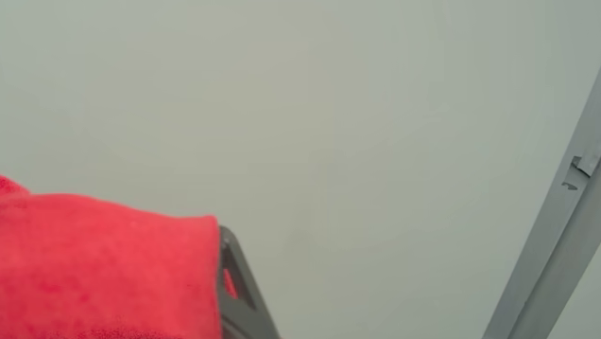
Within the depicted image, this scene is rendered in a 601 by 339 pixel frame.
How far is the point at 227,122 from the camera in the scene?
0.607 meters

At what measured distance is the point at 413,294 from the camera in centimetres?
67.1

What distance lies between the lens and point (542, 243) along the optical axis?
645mm

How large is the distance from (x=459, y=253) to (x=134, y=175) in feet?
1.457

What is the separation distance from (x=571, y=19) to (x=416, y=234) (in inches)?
11.19

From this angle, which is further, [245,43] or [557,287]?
[557,287]

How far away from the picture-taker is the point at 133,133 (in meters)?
0.617

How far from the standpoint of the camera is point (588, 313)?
669 millimetres

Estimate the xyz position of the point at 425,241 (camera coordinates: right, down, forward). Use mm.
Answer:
(156, 94, 646)

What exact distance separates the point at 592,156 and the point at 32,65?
27.69 inches

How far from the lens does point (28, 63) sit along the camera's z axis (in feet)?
1.931

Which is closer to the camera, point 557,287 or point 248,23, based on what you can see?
point 248,23

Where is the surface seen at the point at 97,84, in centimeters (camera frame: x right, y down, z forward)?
(-27.2, -11.7, 59.6)

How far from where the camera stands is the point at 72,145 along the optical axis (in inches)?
24.63

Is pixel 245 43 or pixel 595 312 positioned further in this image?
pixel 595 312

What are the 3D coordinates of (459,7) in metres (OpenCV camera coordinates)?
(0.165, -0.173, 0.561)

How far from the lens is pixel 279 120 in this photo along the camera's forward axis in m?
0.605

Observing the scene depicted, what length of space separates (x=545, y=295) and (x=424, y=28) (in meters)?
0.374

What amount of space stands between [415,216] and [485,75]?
18.2 centimetres

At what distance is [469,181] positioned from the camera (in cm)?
62.1
